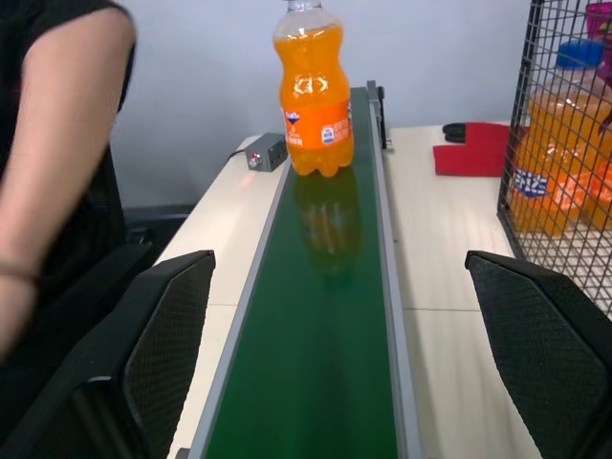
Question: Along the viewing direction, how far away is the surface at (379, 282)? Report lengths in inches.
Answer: 8.6 in

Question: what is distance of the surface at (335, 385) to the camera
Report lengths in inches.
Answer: 6.6 in

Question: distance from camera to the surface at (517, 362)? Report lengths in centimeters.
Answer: 7.9 cm

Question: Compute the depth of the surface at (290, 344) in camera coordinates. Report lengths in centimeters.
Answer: 19.1 cm

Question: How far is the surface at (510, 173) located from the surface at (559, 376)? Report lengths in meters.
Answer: 0.334 m

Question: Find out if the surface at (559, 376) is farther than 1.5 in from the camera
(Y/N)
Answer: Y

